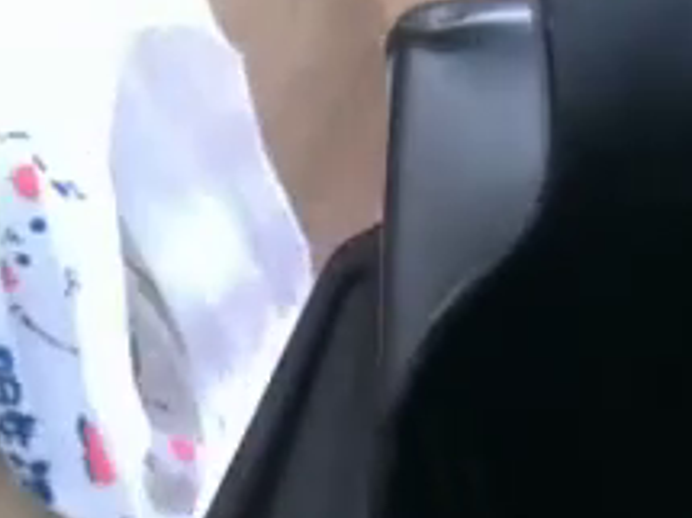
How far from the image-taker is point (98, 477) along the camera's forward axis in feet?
1.45

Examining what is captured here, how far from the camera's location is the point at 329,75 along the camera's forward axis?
0.78 m

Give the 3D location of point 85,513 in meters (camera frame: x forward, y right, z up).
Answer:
(0.457, -0.109, -0.108)

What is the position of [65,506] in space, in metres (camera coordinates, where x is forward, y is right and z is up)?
(0.459, -0.117, -0.106)

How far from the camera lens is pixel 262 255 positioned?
0.60 m

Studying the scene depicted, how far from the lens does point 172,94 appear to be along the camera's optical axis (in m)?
0.54

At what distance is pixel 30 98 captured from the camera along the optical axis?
37.4cm

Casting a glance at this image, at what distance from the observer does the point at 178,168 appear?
0.56 metres

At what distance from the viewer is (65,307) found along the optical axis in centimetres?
38.8

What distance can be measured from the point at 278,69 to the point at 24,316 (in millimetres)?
354

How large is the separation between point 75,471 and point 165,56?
0.20 m

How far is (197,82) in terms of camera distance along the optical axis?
541 mm

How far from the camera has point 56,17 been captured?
386mm

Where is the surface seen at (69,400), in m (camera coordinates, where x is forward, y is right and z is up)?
(0.423, -0.106, -0.056)
